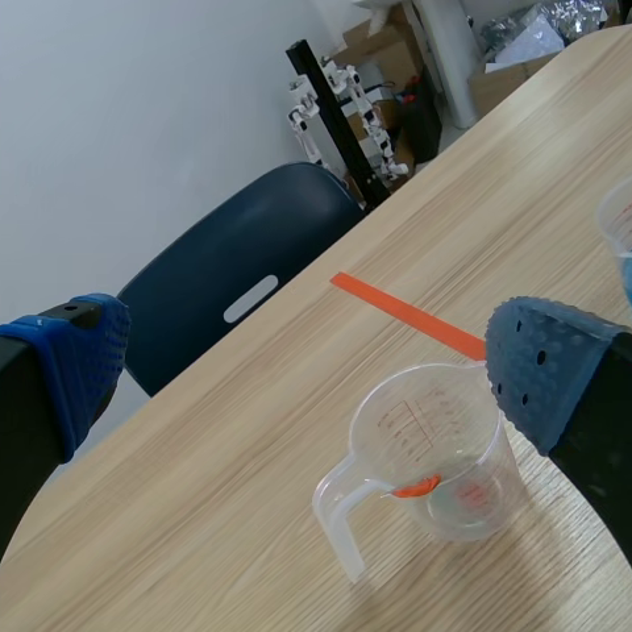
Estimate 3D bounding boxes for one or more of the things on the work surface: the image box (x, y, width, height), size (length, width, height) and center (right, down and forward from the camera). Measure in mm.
1. clear plastic measuring cup: [313, 363, 212, 219]; [121, 89, 87]; [64, 100, 340] mm

